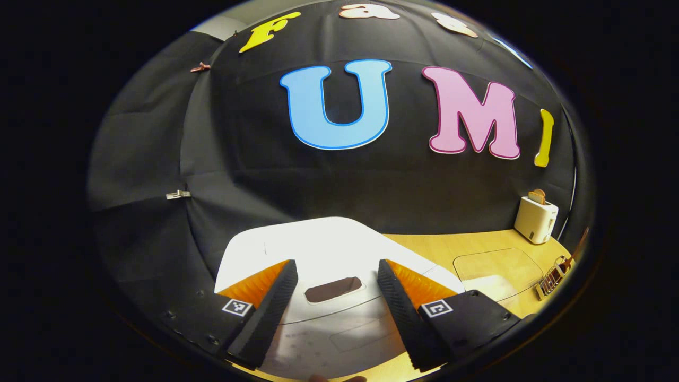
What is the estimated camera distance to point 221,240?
1.815ft

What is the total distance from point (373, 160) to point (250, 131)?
447 mm

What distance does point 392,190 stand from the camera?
0.499 m

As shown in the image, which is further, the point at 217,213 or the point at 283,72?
the point at 217,213

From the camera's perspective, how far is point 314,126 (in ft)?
1.515

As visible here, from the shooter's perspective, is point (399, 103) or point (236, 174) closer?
point (399, 103)

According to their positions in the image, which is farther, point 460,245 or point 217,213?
point 217,213

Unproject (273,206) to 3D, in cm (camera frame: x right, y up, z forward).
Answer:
(-25.4, -5.1, 62.1)

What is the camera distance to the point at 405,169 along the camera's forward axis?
0.462m

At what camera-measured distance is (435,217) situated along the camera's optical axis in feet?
1.654

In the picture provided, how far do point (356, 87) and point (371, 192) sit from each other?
36.6 centimetres

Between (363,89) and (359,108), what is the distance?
0.069 metres

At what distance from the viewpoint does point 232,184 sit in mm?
598

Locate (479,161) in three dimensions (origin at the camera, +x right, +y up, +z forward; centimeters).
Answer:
(43.0, 11.9, 38.5)

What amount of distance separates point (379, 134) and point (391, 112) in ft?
0.271

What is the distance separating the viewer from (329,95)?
0.419 m

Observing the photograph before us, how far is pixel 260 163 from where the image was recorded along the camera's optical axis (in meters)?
0.553
